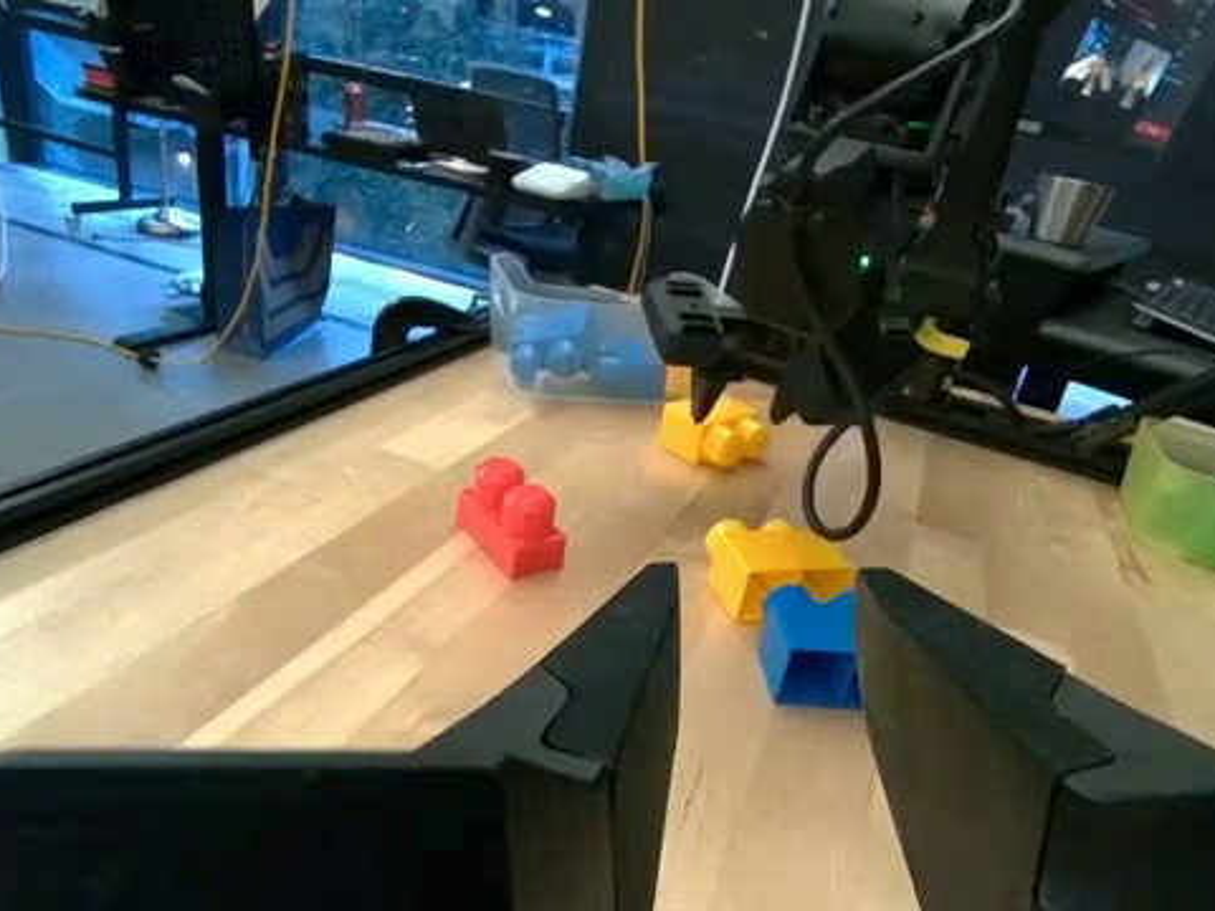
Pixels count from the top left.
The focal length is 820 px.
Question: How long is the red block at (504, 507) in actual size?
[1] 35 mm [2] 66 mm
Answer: [2] 66 mm

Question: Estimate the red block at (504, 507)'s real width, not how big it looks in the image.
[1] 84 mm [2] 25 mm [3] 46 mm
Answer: [3] 46 mm

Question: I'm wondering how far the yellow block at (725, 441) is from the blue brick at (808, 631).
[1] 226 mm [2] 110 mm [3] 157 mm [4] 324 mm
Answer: [1] 226 mm

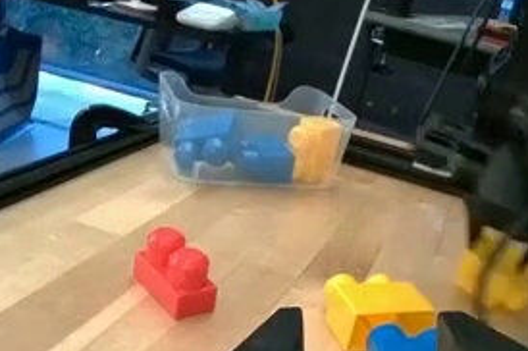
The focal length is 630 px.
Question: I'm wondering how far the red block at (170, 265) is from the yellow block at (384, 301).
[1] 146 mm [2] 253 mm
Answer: [1] 146 mm

